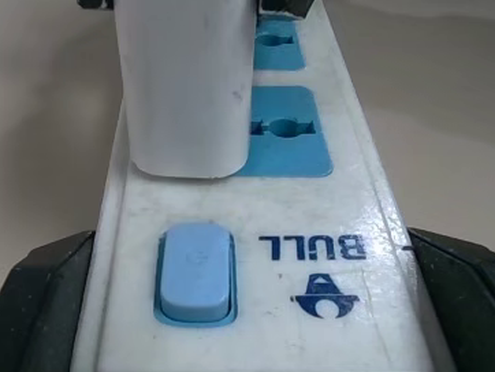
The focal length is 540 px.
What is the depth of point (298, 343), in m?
0.082
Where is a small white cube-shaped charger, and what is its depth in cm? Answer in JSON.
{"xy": [181, 23], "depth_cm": 7.9}
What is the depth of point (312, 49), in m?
0.146
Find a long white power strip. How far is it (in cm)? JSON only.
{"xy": [265, 291], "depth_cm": 8.9}
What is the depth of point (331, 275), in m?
0.091
